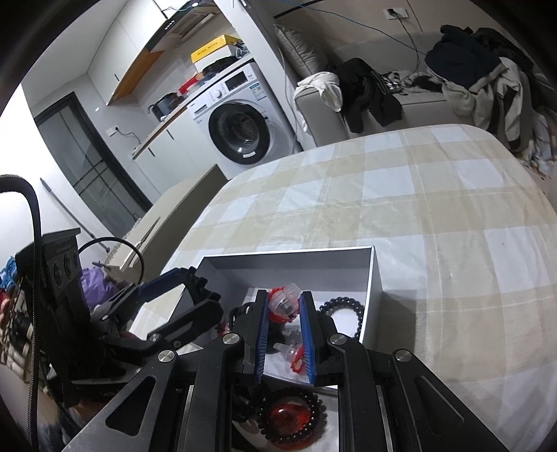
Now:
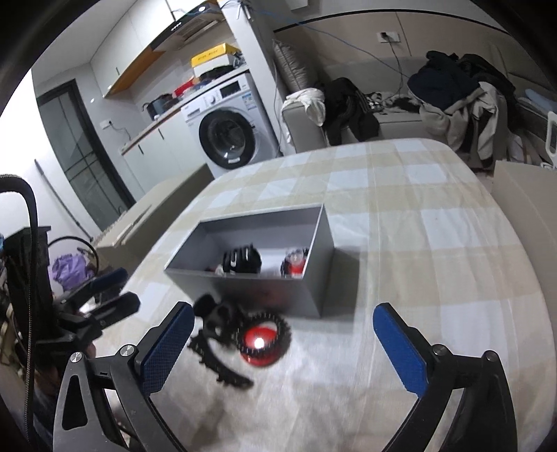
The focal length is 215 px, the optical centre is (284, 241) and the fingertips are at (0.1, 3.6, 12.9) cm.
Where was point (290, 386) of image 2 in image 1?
out of view
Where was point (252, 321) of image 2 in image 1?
[277, 398]
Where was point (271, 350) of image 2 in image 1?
[303, 437]
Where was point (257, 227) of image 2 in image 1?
[286, 267]
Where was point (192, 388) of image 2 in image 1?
out of view
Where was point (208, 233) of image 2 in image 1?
[219, 269]
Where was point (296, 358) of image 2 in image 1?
[333, 444]
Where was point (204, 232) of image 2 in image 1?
[214, 268]
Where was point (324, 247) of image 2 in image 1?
[375, 296]
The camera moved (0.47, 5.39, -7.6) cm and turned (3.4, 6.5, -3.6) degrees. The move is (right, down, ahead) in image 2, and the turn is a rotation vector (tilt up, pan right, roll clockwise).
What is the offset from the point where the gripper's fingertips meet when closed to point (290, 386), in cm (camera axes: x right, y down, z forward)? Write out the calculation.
In image 1: out of view, so can't triangulate
Depth by eye ~ 15.3 cm
Right of the camera ~ 0.5 cm
Down from the camera ~ 12.4 cm
From the fingertips = (right, down, depth) - fingertips = (0.5, 12.4, 15.3) - (0.1, 3.6, 12.9) = (0.4, 8.8, 2.4) cm
Would the fingertips close on that exact spot? no
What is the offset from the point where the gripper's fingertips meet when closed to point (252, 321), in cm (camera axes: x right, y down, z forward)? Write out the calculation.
In image 1: (277, 398)
Lens distortion: too large to triangulate
Depth by eye ~ 21.1 cm
Right of the camera ~ -3.4 cm
Down from the camera ~ 8.3 cm
From the fingertips = (right, down, depth) - fingertips = (-3.4, 8.3, 21.1) - (0.1, 3.6, 12.9) = (-3.5, 4.7, 8.2) cm
Would the fingertips close on that exact spot? no
